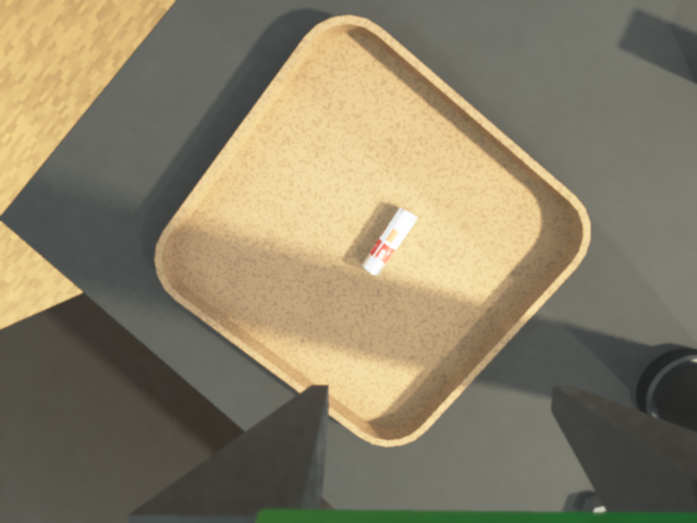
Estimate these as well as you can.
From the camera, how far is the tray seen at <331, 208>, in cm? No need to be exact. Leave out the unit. 44
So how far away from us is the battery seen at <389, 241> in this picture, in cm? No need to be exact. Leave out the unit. 43
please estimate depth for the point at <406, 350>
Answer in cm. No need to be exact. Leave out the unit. 47
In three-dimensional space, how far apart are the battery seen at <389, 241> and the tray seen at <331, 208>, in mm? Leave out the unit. 63
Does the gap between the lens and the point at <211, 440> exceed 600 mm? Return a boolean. True
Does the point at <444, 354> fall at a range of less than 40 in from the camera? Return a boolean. True
